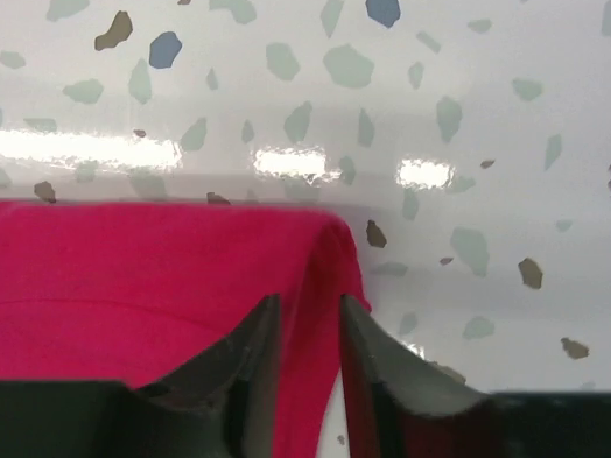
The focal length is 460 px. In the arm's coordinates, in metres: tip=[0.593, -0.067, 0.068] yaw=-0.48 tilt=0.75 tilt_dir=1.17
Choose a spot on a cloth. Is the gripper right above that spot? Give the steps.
Cloth: at (112, 290)
Spot straight below the gripper: (316, 283)
Error right in the picture: about -0.088 m
Error up in the picture: about -0.005 m
Picture right, in the arm's axes = (cos(yaw), sin(yaw)) = (cos(-0.48), sin(-0.48)) = (0.887, -0.462)
Picture up, in the arm's axes = (-sin(yaw), cos(yaw)) = (0.462, 0.887)
Move = error right * picture right + error up * picture up = -0.088 * (0.887, -0.462) + (-0.005) * (0.462, 0.887) = (-0.080, 0.036) m
Goal = tip + move = (0.593, -0.067) + (-0.080, 0.036) = (0.513, -0.031) m
Distance to move = sqrt((-0.080)^2 + 0.036^2) = 0.088 m
Lined up (within 0.02 m)? 0.088 >= 0.02, so no
